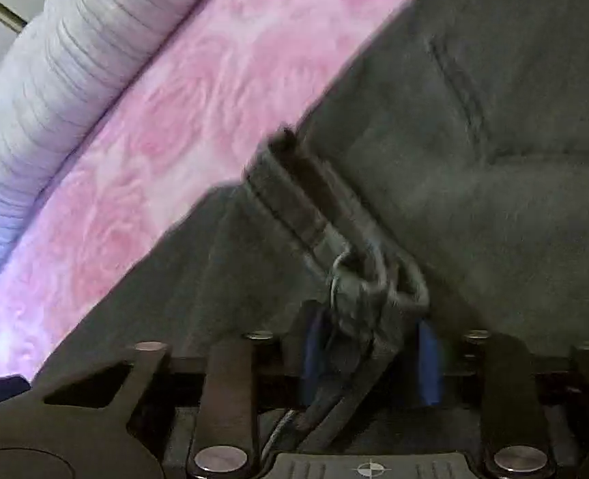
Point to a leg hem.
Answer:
(304, 195)

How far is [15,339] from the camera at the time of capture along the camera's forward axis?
0.448m

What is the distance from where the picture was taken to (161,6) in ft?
1.402

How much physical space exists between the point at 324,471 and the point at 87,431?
1.35 inches

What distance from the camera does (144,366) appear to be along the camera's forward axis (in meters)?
0.086

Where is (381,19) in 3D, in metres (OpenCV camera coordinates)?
(0.047, -0.124, 0.262)

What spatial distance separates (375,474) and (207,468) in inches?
0.85

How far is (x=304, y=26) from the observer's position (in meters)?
0.305

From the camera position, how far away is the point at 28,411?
68 millimetres

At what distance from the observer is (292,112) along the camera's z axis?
0.280 meters

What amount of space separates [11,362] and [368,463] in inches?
19.39

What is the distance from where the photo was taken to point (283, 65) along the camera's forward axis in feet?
0.995

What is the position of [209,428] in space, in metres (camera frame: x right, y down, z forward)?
(-0.013, 0.028, 0.070)

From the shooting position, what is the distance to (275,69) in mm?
307
